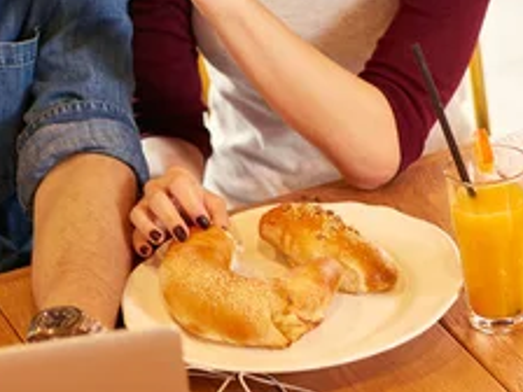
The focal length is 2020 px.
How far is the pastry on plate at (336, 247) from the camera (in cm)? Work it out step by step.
Edge pixels: (262, 214), (396, 283)
Actual size ≈ 13.2 cm
Apparent size = √((396 - 262)² + (283 - 214)²) = 151 px
Depth = focal length · actual size / apparent size = 2020 · 13.2 / 151 = 176.6 cm
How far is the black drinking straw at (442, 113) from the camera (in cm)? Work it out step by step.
Edge pixels: (413, 45), (472, 196)
Actual size ≈ 13.7 cm
Apparent size = √((472 - 413)² + (196 - 45)²) = 162 px
Depth = focal length · actual size / apparent size = 2020 · 13.7 / 162 = 170.8 cm
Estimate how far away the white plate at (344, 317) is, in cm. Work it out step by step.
Edge pixels: (123, 305), (461, 275)
Actual size ≈ 29.2 cm
Apparent size = √((461 - 123)² + (305 - 275)²) = 339 px
Depth = focal length · actual size / apparent size = 2020 · 29.2 / 339 = 174.0 cm
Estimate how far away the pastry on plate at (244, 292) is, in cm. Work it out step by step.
Edge pixels: (160, 255), (317, 325)
Actual size ≈ 14.4 cm
Apparent size = √((317 - 160)² + (325 - 255)²) = 172 px
Depth = focal length · actual size / apparent size = 2020 · 14.4 / 172 = 169.1 cm
